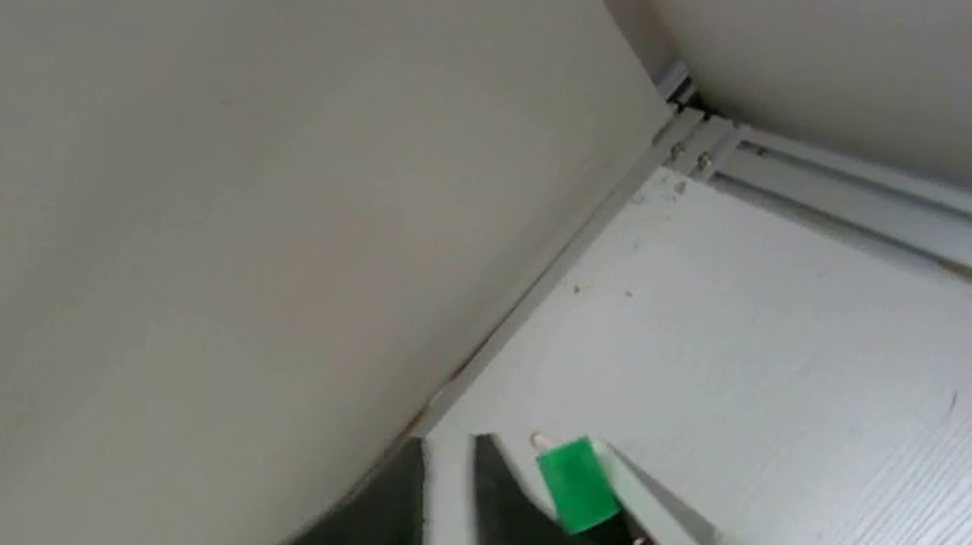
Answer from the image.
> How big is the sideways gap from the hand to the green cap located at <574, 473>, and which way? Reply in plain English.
About 1.7 inches to the right, I think.
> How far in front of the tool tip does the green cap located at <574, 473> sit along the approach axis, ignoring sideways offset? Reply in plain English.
Around 2.8 inches to go.
